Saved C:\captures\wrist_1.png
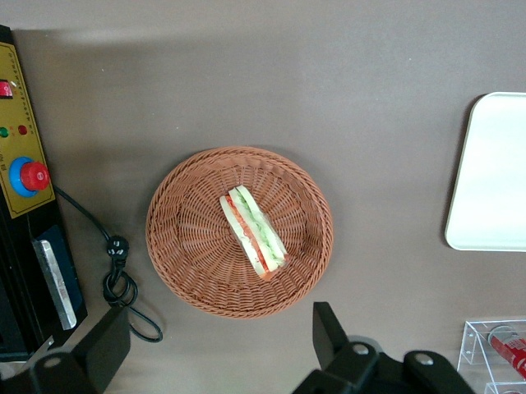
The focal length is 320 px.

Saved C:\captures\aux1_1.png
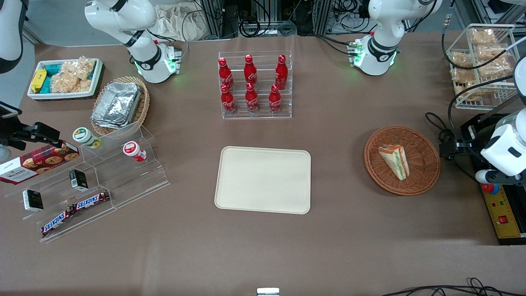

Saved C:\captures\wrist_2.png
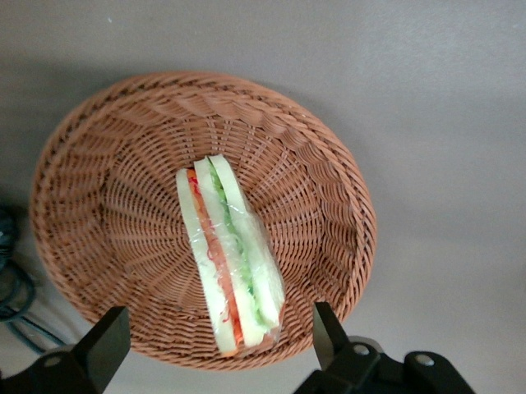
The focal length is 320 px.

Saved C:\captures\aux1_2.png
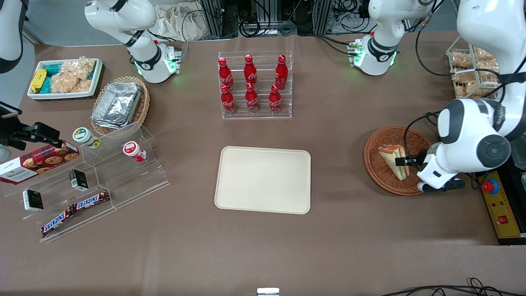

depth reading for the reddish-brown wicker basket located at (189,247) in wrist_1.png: 547 mm
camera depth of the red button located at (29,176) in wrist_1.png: 443 mm
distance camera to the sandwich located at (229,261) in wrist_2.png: 229 mm
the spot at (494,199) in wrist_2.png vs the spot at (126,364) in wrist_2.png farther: the spot at (126,364) in wrist_2.png
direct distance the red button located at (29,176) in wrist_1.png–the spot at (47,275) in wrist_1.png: 146 mm
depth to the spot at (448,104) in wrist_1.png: 496 mm
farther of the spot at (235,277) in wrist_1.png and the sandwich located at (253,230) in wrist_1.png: the spot at (235,277) in wrist_1.png
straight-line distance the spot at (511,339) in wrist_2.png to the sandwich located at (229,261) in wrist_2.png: 372 mm
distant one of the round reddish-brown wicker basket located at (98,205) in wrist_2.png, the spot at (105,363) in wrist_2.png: the round reddish-brown wicker basket located at (98,205) in wrist_2.png
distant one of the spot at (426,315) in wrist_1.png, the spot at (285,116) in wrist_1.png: the spot at (426,315) in wrist_1.png
